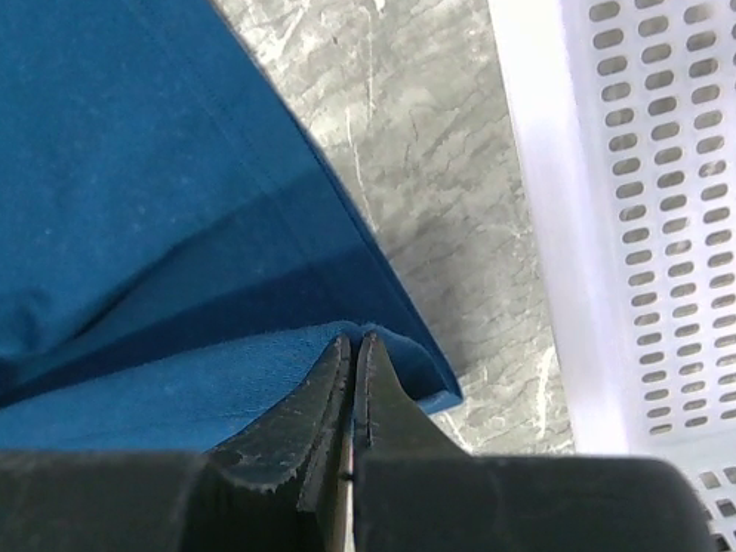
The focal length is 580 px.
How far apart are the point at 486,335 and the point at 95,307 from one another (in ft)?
0.56

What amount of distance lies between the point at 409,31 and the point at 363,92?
0.03 metres

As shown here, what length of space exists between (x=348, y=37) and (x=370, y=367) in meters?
0.14

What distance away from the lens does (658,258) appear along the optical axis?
0.24 metres

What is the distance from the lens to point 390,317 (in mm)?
248

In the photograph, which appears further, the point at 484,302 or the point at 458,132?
the point at 484,302

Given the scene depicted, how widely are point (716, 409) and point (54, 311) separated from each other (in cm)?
29.5

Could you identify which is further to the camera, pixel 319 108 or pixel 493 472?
pixel 319 108

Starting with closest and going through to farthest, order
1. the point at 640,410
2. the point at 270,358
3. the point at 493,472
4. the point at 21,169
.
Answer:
1. the point at 493,472
2. the point at 270,358
3. the point at 21,169
4. the point at 640,410

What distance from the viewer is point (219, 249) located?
242 mm

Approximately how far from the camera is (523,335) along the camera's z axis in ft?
0.83

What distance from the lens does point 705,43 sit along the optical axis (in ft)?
0.68

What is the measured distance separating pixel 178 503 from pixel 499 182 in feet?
0.70

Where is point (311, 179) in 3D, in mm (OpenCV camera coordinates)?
(-22, -38, 232)

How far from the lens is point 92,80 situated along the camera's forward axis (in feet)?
0.73

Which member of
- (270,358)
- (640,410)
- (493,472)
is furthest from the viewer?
(640,410)

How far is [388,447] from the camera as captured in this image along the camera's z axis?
80 millimetres

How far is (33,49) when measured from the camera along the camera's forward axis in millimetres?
220

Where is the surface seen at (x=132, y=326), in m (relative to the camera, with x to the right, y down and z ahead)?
(-0.102, 0.022, 0.254)

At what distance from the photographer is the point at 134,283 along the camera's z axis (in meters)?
0.25

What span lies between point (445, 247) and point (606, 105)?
8.2 centimetres

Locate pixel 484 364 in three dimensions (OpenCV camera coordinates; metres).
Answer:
(0.052, 0.040, 0.260)
